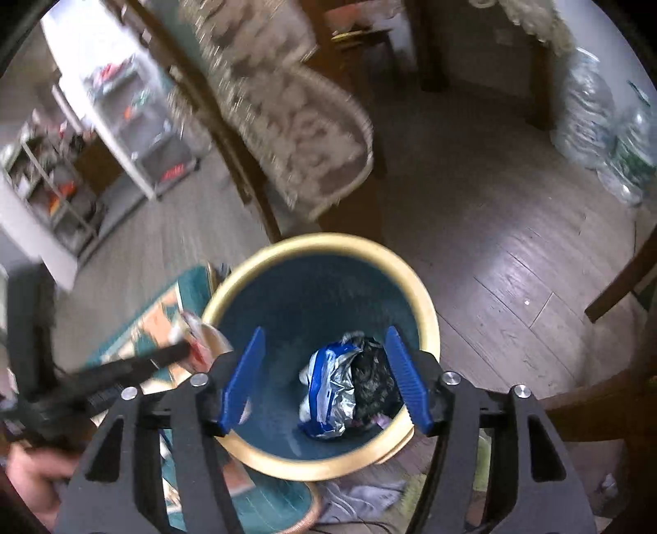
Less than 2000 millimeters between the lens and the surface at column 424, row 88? Yes.
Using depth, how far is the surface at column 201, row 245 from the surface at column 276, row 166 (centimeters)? 71.1
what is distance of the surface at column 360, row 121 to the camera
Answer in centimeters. 17.5
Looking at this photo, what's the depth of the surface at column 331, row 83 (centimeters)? 14.9
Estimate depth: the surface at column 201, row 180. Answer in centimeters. 119.4
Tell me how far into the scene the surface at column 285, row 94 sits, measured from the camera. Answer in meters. 0.163
